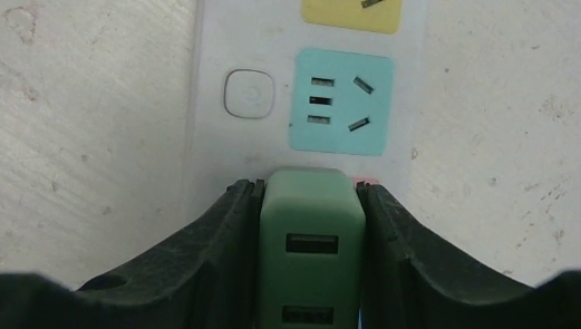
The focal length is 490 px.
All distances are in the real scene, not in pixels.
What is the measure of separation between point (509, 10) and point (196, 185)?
0.508 ft

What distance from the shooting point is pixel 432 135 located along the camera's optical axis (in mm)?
207

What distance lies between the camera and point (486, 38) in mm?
206

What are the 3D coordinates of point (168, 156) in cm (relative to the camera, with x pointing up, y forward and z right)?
(0.3, 18.3, -4.5)

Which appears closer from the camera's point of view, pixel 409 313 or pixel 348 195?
pixel 409 313

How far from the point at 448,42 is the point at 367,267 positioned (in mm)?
123

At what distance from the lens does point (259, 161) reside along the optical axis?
191 mm

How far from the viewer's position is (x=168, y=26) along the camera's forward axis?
176mm

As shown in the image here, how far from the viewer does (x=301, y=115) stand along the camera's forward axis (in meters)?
0.192

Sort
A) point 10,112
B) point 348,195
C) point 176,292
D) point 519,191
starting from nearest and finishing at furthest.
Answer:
point 176,292, point 348,195, point 10,112, point 519,191

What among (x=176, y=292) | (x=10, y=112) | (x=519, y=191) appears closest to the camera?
(x=176, y=292)

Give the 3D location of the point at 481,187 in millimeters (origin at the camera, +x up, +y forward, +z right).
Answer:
(-11, 217, 87)

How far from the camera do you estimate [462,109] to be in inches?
8.21

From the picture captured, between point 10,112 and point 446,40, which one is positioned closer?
point 10,112

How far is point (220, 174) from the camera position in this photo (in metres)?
0.188

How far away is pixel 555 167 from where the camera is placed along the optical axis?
0.225 meters

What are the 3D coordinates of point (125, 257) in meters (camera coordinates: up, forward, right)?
(-0.034, 0.186, -0.061)

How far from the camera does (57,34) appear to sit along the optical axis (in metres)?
0.168

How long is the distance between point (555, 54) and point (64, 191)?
21.7 cm

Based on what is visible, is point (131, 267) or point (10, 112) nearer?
point (131, 267)

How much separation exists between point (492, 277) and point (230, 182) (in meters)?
0.127

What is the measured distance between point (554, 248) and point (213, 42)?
187 millimetres

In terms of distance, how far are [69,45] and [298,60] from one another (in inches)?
3.23
